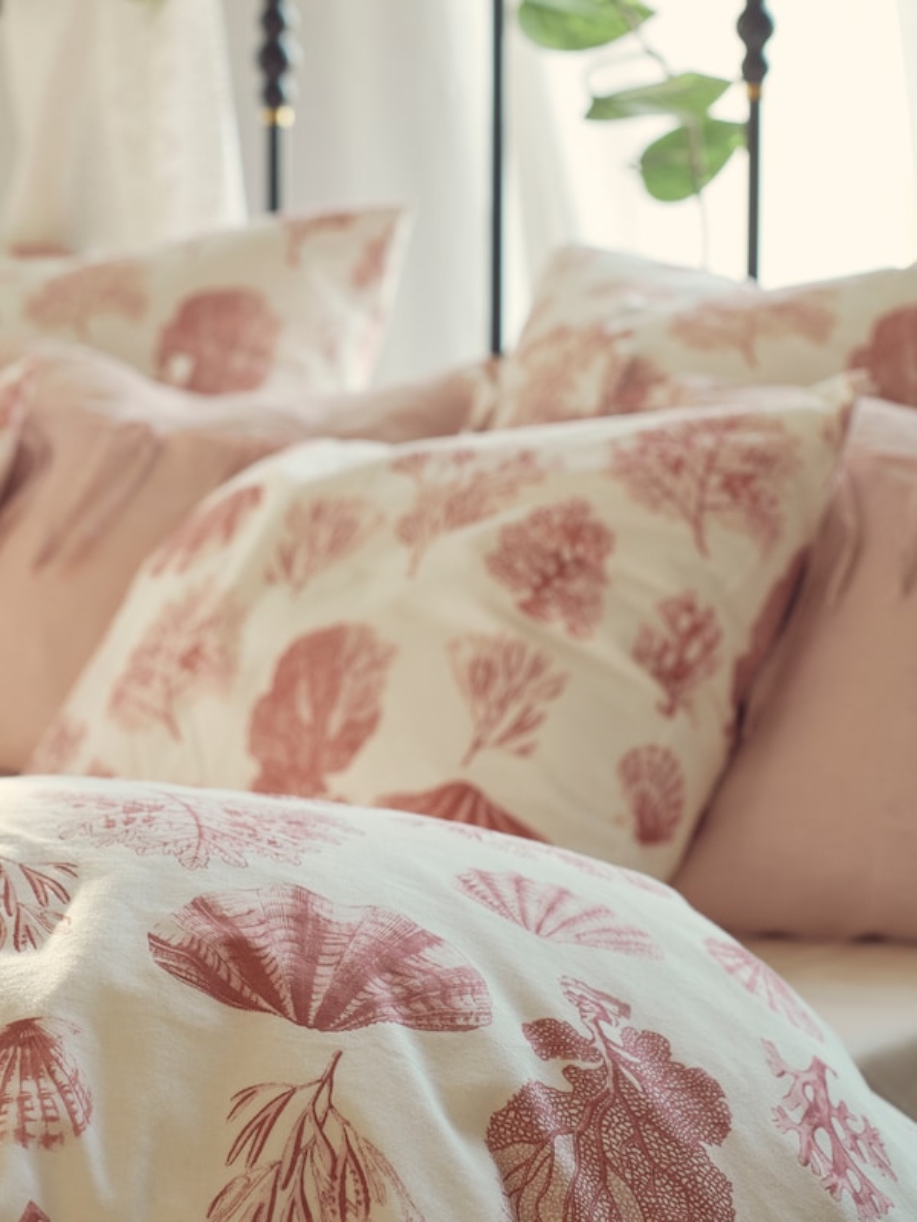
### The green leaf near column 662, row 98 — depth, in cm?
242.3 cm

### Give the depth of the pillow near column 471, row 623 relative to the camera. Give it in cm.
169.8 cm

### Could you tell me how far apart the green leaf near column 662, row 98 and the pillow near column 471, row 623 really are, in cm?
93.3 cm

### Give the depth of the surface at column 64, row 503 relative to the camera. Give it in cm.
220.6 cm

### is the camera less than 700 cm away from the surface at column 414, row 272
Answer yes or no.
yes

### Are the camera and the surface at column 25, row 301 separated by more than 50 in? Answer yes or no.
yes

